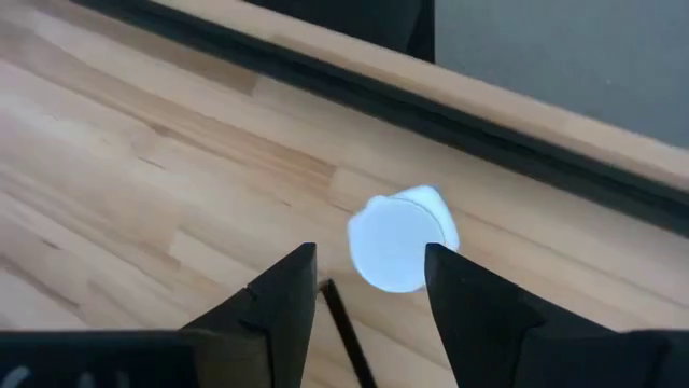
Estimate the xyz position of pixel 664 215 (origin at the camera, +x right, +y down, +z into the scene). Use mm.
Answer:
(165, 10, 176)

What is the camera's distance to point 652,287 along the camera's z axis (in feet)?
0.611

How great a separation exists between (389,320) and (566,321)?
17.9 centimetres

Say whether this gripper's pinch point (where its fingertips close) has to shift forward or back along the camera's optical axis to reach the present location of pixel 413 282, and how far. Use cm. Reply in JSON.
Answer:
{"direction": "forward", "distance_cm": 3.2}

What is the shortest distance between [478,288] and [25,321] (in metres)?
0.421

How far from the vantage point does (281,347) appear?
0.220 feet

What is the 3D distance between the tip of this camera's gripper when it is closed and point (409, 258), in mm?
36

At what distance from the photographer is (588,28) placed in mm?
874

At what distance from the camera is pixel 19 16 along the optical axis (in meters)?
0.298

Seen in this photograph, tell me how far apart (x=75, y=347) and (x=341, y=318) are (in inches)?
8.51

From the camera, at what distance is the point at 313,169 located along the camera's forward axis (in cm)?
23.5

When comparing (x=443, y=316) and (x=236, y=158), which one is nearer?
(x=443, y=316)

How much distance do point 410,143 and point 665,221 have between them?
5.42 inches

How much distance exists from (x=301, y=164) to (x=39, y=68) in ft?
0.840

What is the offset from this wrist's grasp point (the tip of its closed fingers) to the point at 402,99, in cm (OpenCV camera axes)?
(2.4, -7.3, 8.9)

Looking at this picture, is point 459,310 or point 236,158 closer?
point 459,310

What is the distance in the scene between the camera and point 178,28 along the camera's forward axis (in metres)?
0.243

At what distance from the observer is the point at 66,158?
11.65 inches

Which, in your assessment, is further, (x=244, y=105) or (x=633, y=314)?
(x=244, y=105)

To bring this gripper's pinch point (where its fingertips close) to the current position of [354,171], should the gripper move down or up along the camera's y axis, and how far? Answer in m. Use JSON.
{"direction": "up", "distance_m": 0.034}

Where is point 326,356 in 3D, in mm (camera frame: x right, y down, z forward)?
(-11, 112, 243)

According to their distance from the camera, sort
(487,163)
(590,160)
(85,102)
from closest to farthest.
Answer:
1. (590,160)
2. (487,163)
3. (85,102)

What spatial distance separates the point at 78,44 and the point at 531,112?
34.3 cm

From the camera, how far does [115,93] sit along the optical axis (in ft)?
0.907

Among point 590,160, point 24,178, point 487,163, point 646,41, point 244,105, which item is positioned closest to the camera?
point 590,160

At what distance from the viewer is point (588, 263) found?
0.194m

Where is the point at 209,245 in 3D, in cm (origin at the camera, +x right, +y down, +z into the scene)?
(-10.0, 3.7, 26.3)
